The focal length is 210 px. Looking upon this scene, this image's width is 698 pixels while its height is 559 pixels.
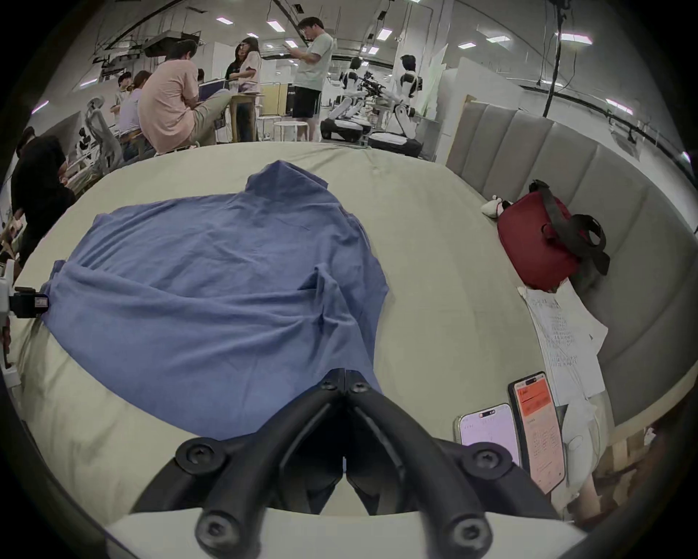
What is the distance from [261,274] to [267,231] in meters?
0.079

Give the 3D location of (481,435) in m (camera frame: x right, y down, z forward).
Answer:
(0.123, 0.144, 0.130)

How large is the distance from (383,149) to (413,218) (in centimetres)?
248.7

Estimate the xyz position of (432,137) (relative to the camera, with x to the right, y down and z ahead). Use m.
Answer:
(1.224, -2.087, 2.419)

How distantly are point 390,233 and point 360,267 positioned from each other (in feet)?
0.362

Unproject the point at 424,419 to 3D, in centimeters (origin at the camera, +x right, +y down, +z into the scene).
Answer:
(6.5, 12.1, 14.5)

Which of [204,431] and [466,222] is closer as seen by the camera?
[204,431]

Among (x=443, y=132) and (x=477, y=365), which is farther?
(x=443, y=132)

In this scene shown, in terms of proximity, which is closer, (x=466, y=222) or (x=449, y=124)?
(x=466, y=222)

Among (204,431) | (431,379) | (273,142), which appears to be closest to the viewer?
(204,431)

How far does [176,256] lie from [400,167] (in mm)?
669

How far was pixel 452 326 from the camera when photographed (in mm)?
216

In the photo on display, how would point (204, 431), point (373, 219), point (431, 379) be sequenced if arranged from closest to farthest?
point (204, 431) → point (431, 379) → point (373, 219)

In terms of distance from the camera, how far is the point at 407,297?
23.6cm

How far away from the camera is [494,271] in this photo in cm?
30.1

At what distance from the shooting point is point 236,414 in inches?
4.94

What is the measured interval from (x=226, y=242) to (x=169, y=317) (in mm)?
127

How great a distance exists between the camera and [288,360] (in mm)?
166

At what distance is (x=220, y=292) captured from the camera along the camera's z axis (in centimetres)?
19.9

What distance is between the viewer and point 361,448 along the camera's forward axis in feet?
0.223

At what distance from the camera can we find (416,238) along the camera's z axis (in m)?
0.325

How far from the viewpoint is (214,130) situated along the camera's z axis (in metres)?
1.033

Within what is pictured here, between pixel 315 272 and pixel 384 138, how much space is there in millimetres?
2725
